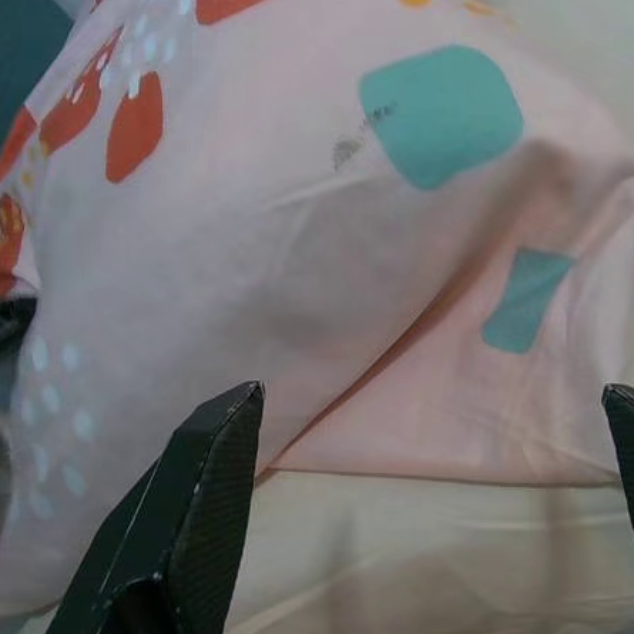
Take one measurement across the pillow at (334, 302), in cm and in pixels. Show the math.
Physical size ≈ 24.4 cm
Endpoints: (39, 302), (631, 302)
Size in the image = 631 − 39 = 592 px
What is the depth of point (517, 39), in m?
0.207
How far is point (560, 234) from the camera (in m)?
0.208
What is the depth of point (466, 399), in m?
0.234
